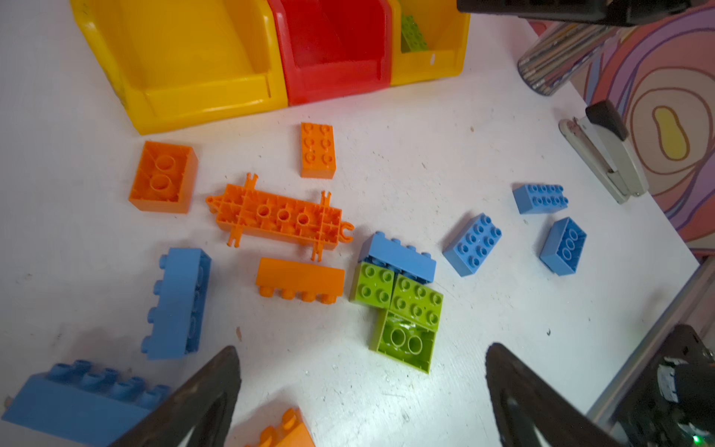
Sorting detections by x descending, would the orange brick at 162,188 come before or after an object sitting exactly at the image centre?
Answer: after
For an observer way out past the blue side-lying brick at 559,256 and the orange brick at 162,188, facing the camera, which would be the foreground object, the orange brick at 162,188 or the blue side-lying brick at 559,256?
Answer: the blue side-lying brick
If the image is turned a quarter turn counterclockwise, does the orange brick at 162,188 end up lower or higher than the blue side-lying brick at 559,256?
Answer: lower
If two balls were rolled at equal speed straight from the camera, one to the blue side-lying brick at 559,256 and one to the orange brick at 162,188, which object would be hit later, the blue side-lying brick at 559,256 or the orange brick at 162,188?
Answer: the blue side-lying brick
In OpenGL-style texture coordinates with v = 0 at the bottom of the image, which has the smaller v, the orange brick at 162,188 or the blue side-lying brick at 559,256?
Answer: the blue side-lying brick
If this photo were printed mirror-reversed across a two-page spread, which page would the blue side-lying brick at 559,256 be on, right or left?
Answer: left
